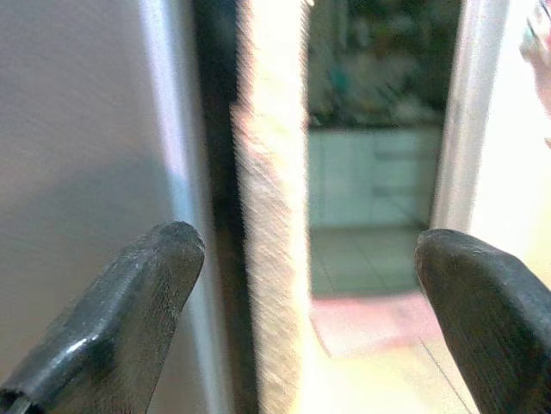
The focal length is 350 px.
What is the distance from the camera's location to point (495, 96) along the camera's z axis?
3.119ft

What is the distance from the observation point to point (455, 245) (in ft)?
0.274

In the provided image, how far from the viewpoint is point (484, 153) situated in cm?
98.2

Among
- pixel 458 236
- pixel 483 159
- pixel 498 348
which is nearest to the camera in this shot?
pixel 498 348

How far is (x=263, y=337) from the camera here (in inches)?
5.29

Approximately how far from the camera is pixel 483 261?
0.237ft

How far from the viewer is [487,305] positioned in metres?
0.068

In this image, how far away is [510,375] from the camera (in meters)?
0.062

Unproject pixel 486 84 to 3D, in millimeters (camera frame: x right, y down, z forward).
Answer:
(582, -353, 986)

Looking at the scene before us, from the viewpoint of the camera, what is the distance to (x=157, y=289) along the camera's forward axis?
74mm

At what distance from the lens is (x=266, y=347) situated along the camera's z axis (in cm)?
13.6

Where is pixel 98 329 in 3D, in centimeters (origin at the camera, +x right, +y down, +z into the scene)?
(-2.9, 1.9, 5.6)

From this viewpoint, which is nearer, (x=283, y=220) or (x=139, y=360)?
(x=139, y=360)

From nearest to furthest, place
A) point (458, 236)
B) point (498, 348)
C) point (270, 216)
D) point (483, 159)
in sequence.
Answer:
point (498, 348)
point (458, 236)
point (270, 216)
point (483, 159)

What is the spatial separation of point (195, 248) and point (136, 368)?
0.029 m

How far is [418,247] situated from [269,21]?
79 millimetres

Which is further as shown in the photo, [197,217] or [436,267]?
[197,217]

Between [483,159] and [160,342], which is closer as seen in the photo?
[160,342]

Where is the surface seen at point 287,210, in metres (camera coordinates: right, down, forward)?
(0.003, 0.001, 0.118)

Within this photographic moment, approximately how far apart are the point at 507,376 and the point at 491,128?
1.079 m

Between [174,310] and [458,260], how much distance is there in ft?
0.216

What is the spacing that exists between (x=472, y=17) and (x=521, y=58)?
0.635 ft
